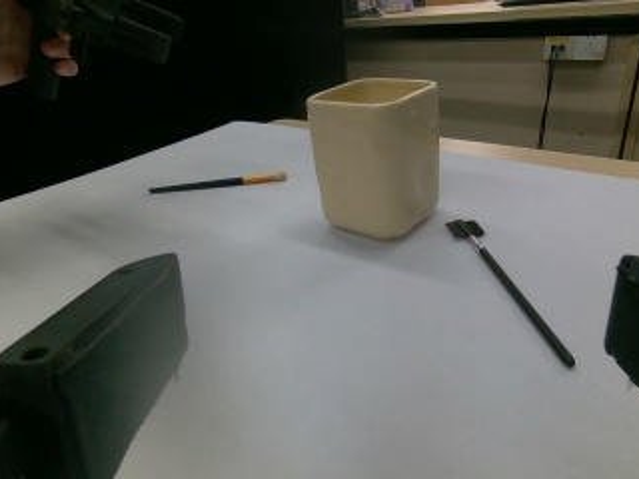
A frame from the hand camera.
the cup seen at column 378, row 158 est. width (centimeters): 10
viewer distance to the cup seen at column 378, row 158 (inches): 12
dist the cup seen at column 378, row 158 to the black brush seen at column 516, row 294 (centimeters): 13
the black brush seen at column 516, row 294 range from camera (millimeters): 273
